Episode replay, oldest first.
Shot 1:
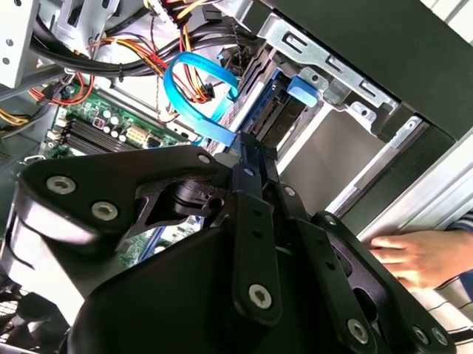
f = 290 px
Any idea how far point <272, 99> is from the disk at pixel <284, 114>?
1.1 centimeters
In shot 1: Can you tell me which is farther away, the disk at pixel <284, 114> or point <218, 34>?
point <218, 34>
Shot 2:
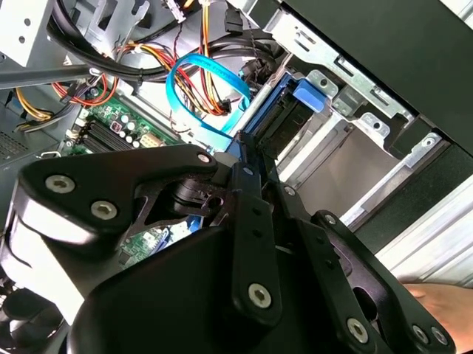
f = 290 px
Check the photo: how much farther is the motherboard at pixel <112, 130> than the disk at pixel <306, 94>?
17.7 centimeters
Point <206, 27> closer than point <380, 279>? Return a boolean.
false
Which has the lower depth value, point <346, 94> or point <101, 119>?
point <346, 94>
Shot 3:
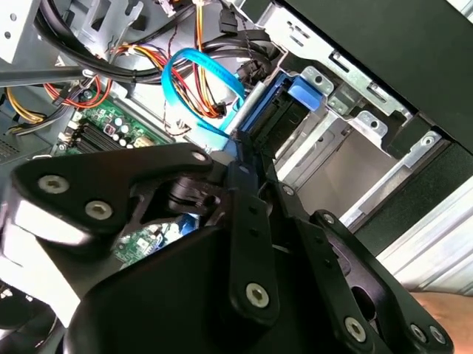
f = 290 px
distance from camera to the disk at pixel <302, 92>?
14.2 centimeters
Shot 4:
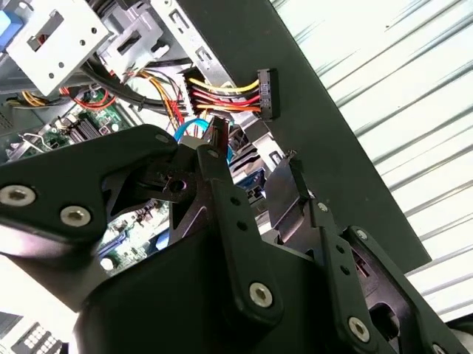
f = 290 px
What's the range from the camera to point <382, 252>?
11.0 centimeters
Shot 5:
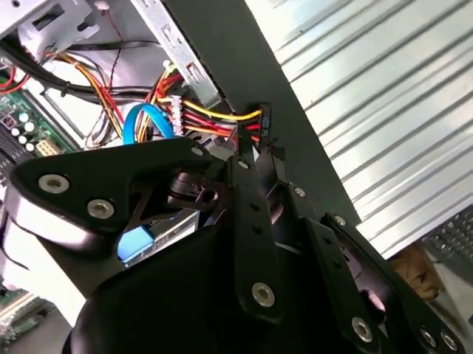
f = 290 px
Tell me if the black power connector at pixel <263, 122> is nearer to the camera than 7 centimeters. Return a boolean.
false
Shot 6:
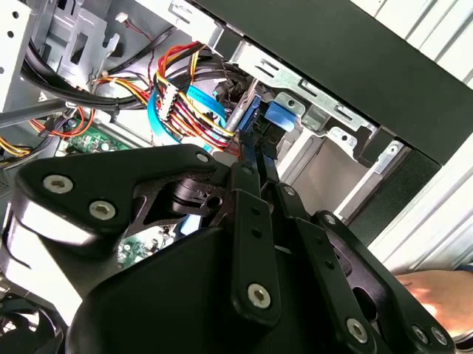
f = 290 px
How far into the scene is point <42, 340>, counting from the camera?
32.8 centimeters
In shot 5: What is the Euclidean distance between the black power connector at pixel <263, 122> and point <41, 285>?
13.2 centimeters
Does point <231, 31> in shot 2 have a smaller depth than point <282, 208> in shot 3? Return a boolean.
false
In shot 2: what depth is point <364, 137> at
25.0 centimeters
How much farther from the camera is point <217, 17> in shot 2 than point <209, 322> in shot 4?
21.7 centimeters
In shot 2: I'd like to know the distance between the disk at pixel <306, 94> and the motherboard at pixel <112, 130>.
24.8 centimeters
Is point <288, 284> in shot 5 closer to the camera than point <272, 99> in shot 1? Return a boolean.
true
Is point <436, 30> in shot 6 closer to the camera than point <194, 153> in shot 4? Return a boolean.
false
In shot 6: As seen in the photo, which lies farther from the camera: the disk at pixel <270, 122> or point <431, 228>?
point <431, 228>
